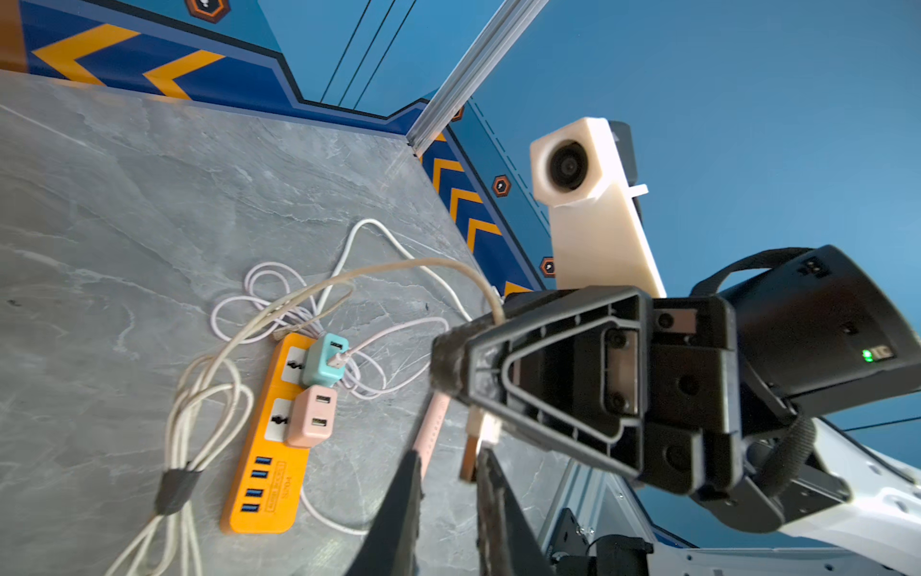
Sweeping a ruler's edge top-to-bottom across the picture, which object does it meet first, the teal adapter or the orange power strip?
Answer: the teal adapter
Quick one, camera's view: which side of the orange power strip is closer to the gripper, left or right?
Answer: right
For the teal adapter to come late in a sideways sweep across the picture, which side should the sweep start on, right or left?
Answer: right
To put the teal adapter at the image centre by sliding the object itself, should it move left or right?
Answer: right
If fog creeps into the image from the top edge, which of the orange power strip or the teal adapter is swallowed first?
Answer: the teal adapter
